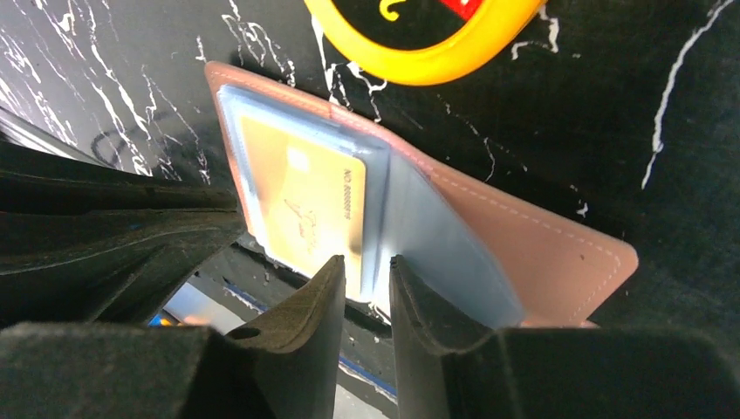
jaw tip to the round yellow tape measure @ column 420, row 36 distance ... 0.09 meters
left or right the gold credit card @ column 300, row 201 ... left
